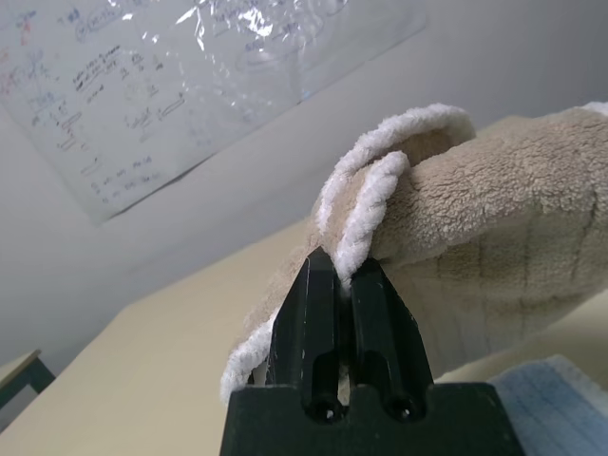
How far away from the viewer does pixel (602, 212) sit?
~115 millimetres
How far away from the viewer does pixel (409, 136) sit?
~126 millimetres
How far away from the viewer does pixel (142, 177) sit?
~1068 millimetres
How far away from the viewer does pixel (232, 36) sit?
~906 millimetres
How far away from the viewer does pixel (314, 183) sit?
~1026 millimetres
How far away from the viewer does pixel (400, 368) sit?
~73 millimetres
